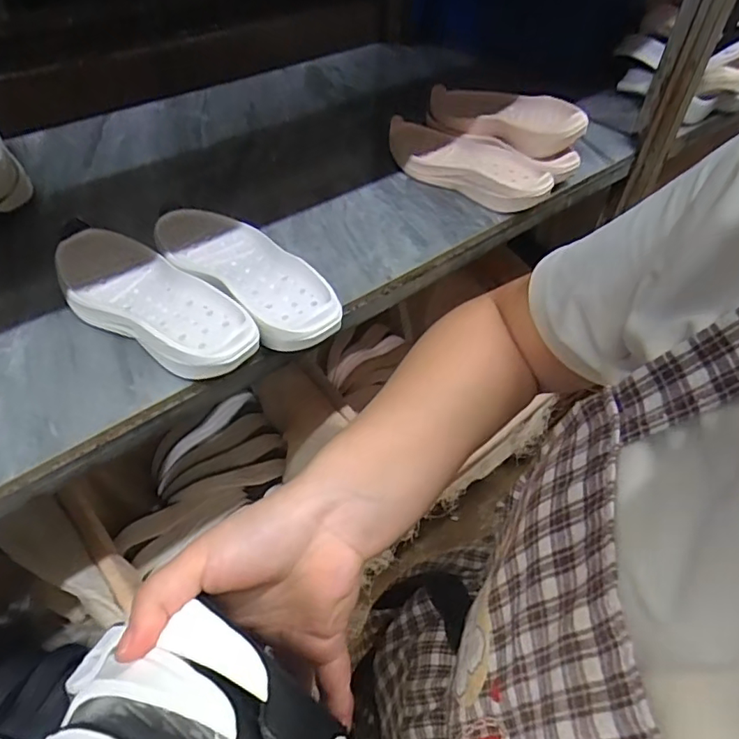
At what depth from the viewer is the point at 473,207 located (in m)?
0.77

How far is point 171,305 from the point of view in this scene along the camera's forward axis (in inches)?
22.57

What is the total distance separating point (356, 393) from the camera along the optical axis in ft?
4.75

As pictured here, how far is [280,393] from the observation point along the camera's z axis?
1139mm

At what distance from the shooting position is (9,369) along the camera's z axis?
54.1 centimetres

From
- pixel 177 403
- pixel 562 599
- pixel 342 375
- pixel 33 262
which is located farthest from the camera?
pixel 342 375

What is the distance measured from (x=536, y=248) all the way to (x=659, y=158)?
0.28 m

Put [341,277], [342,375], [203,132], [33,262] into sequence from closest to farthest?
[341,277] → [33,262] → [203,132] → [342,375]

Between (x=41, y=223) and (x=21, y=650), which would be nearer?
(x=41, y=223)

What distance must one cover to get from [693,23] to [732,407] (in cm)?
85.8

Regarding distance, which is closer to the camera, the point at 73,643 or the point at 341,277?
the point at 341,277

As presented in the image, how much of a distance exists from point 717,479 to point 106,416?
483 mm

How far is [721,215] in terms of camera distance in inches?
8.19

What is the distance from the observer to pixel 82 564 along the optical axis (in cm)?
81.8

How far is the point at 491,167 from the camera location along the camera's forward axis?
0.77 metres

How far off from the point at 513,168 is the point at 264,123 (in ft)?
1.45

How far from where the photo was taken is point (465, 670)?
0.848 feet

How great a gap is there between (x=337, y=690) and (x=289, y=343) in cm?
32.3

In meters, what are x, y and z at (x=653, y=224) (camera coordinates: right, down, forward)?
(0.133, -0.068, 0.260)

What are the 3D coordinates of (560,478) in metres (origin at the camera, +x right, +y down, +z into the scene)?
(0.077, 0.044, 0.226)

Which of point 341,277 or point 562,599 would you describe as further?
point 341,277

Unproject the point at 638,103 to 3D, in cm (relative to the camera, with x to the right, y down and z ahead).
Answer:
(49.5, -48.9, 101.8)

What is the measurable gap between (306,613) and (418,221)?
580 mm
